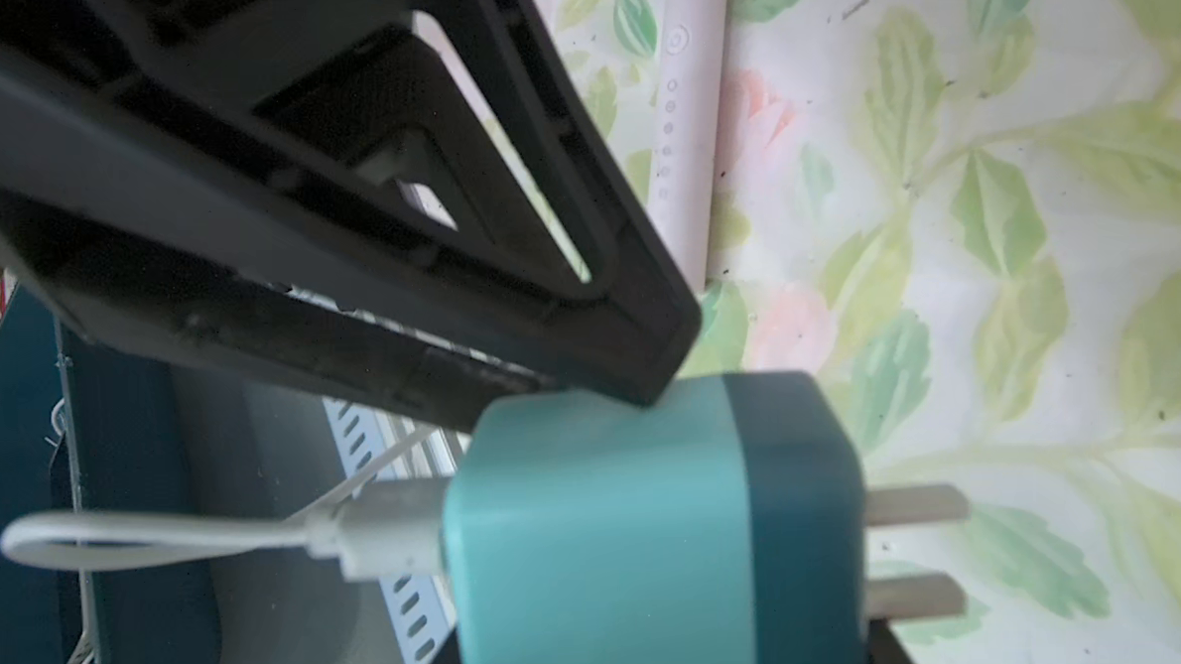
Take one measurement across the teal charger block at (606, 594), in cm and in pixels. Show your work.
Actual span ≈ 4.5 cm
Edges: (457, 609), (863, 571)
Span in the image = √((863 - 457)² + (609 - 571)²) = 408 px
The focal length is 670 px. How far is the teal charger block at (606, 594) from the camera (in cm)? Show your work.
Distance from the camera = focal length · actual span / span in the image = 670 · 4.5 / 408 = 7.4 cm
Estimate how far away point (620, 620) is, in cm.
7.3
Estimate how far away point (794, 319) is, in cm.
23.7
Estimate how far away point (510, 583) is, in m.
0.073
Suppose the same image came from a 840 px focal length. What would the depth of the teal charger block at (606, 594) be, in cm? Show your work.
Distance from the camera = focal length · actual span / span in the image = 840 · 4.5 / 408 = 9.3 cm
